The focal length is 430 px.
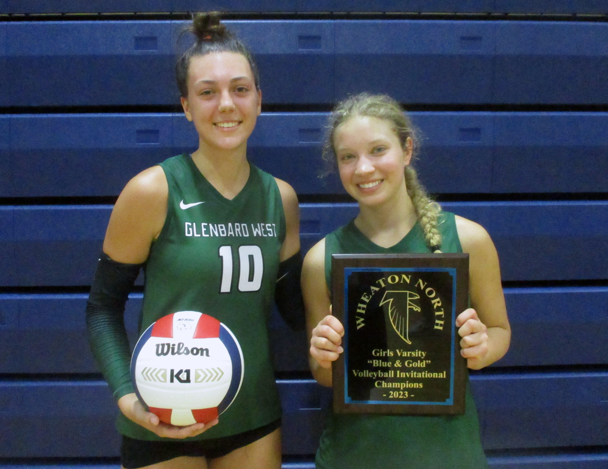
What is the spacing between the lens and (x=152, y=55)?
1.76 meters

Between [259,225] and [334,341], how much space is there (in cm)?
43

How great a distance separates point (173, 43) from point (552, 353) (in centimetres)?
205

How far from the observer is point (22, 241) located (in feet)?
5.92

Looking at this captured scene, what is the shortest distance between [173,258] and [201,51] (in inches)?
24.1

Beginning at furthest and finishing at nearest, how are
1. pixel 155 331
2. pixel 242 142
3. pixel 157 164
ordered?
pixel 157 164 > pixel 242 142 > pixel 155 331

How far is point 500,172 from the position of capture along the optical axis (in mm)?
1816

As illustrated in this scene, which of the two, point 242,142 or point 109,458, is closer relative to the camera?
point 242,142

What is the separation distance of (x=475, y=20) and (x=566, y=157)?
69 cm

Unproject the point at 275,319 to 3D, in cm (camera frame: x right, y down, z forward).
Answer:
(-12, 36, 181)

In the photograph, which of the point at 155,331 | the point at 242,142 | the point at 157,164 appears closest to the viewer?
the point at 155,331

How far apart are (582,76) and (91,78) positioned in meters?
2.04

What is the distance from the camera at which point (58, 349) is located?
71.8 inches

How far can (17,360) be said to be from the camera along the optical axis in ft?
6.02

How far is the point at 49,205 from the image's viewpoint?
1.82 meters

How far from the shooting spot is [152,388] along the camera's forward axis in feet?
3.51

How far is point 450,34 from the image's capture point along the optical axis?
178cm

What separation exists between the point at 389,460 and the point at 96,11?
196 cm

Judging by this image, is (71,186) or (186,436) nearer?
(186,436)

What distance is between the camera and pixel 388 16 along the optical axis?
5.89 ft

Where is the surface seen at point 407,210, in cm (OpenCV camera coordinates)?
(31, -7, 131)

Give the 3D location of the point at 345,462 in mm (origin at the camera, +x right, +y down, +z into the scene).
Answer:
(117, 646, 1222)

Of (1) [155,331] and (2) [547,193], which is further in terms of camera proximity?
(2) [547,193]
